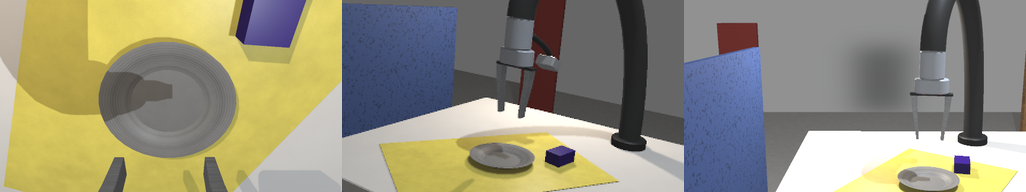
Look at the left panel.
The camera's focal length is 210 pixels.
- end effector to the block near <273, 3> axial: 7.6 cm
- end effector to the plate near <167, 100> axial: 10.0 cm
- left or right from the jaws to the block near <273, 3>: Right
